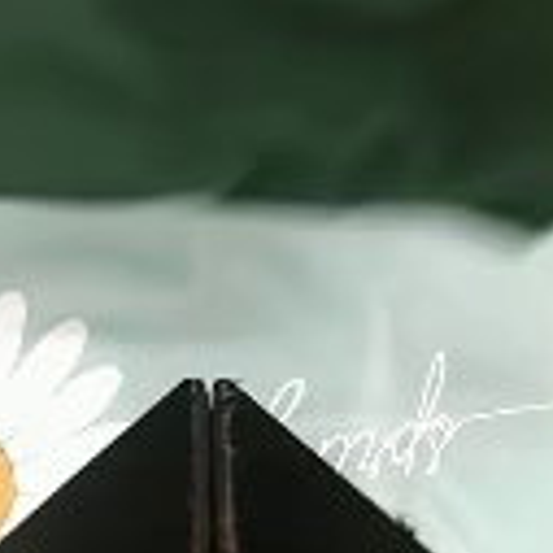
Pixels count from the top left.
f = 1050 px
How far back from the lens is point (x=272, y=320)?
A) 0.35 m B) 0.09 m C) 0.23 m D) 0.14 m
A)
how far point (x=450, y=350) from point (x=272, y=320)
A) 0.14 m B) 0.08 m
B)
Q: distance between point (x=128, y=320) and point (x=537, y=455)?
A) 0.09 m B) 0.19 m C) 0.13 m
B)
